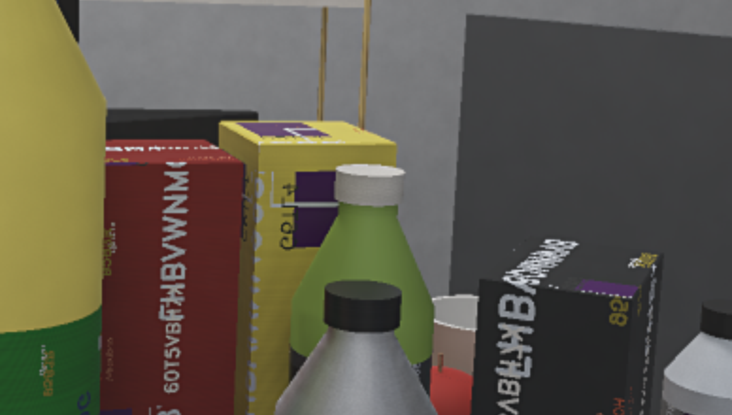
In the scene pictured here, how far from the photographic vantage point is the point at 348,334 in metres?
0.507

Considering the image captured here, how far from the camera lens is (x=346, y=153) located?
61.6 cm

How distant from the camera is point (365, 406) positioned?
499 mm

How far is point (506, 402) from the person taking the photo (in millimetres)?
573

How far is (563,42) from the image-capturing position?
4.135 ft

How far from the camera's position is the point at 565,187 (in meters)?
1.276

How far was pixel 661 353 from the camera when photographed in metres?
1.217
